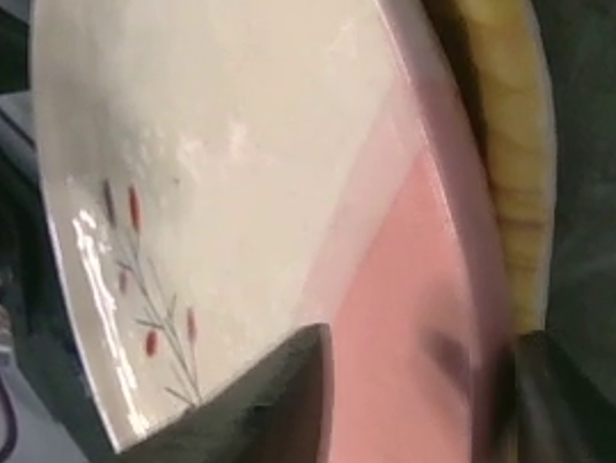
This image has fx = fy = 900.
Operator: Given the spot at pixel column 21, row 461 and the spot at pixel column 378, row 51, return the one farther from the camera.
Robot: The spot at pixel column 21, row 461.
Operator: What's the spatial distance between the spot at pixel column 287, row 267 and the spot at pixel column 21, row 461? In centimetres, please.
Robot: 48.2 centimeters.
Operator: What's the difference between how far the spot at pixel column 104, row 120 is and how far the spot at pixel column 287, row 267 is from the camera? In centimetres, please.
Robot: 7.2 centimeters.
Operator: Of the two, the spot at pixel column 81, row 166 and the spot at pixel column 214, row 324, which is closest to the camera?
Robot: The spot at pixel column 214, row 324.
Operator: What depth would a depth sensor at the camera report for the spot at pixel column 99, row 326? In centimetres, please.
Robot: 30.5 centimeters.
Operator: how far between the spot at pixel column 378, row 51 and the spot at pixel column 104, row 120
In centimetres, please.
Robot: 13.6 centimeters.
